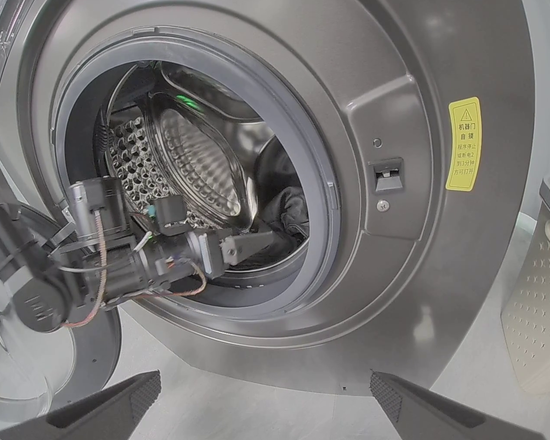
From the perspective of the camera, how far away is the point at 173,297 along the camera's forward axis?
0.308m

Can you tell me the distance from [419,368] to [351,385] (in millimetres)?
138

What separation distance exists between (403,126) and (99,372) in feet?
1.753

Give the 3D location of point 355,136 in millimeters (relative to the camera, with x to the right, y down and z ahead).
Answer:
(48, -51, 130)

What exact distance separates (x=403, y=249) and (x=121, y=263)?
0.244m

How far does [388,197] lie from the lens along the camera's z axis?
14.3 cm

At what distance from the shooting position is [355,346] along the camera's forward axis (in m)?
0.249

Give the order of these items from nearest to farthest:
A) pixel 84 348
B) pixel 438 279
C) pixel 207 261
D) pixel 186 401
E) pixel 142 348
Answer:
pixel 438 279
pixel 207 261
pixel 84 348
pixel 186 401
pixel 142 348

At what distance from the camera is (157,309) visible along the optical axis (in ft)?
1.122

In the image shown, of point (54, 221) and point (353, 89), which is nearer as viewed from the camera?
point (353, 89)

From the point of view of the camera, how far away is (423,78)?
0.319 feet

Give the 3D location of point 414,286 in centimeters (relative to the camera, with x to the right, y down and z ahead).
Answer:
(12.1, 5.3, 17.1)

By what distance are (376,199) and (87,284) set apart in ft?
0.828

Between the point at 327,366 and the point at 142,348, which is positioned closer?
the point at 327,366

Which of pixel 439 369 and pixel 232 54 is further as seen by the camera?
pixel 439 369

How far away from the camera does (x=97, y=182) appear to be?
6.68 inches

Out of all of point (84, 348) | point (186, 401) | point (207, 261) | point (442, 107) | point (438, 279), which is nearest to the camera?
point (442, 107)

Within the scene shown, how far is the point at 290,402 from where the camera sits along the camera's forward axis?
0.391 metres

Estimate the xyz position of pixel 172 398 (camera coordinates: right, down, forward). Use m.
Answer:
(-0.281, 0.481, 0.458)

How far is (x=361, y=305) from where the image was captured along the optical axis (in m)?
0.206

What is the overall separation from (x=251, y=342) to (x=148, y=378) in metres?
0.269

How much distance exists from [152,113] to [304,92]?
1.531 ft

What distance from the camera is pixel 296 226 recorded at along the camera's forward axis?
478 millimetres
